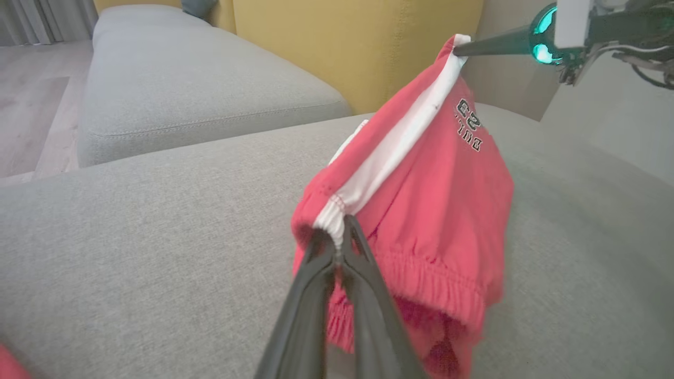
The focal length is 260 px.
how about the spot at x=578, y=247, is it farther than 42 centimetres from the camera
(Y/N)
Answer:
N
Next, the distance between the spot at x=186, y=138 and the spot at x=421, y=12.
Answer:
53.2 centimetres
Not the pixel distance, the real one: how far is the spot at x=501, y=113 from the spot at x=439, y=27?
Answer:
23.7 centimetres
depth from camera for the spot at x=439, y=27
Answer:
56.4 centimetres
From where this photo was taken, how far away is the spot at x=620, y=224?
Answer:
28.5 centimetres
